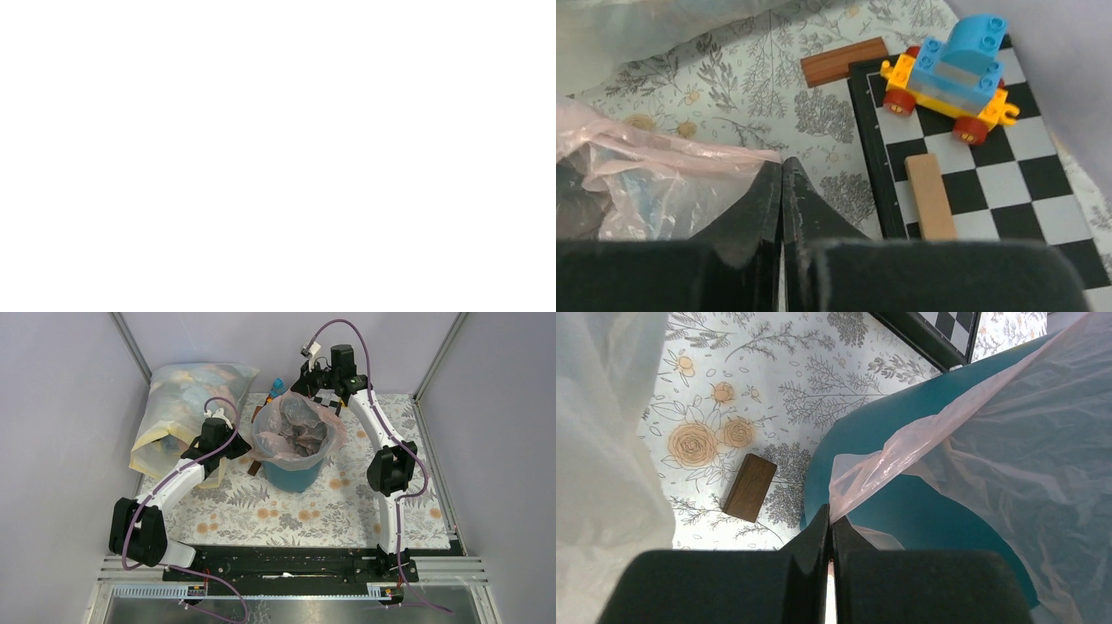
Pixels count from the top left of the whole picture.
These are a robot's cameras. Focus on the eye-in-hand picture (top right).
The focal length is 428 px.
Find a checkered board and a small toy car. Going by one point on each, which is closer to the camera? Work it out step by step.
Checkered board: at (995, 185), depth ≈ 35.9 cm
Small toy car: at (954, 78), depth ≈ 32.3 cm
Comparison: 32.3 < 35.9
Answer: small toy car
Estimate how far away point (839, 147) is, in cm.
42.5
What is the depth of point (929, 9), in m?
0.473
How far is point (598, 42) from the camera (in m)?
0.367
